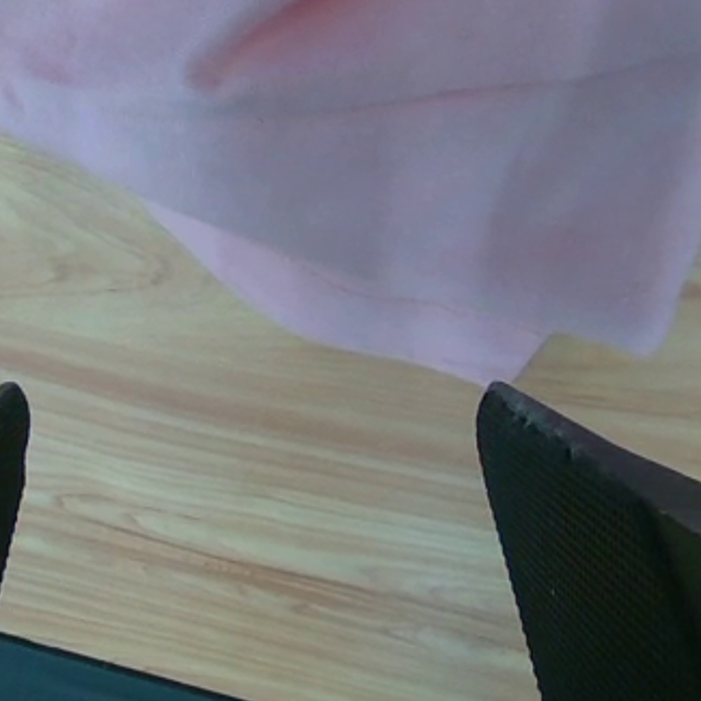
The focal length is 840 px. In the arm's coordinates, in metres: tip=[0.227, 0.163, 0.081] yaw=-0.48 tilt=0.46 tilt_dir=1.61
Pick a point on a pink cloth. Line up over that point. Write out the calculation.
Pink cloth: at (430, 50)
Going straight down, the gripper lands at: (314, 273)
Gap right in the picture ≈ 0.025 m
Gap up in the picture ≈ 0.060 m
Picture right, in the arm's axes = (cos(yaw), sin(yaw)) = (cos(-0.48), sin(-0.48)) = (0.887, -0.462)
Picture up, in the arm's axes = (-sin(yaw), cos(yaw)) = (0.462, 0.887)
Move = gap right * picture right + gap up * picture up = 0.025 * (0.887, -0.462) + 0.060 * (0.462, 0.887) = (0.050, 0.042) m
Goal = tip + move = (0.227, 0.163) + (0.050, 0.042) = (0.277, 0.205) m
Distance to move = sqrt(0.050^2 + 0.042^2) = 0.065 m
Already lined up (within 0.02 m)? 0.065 >= 0.02, so no
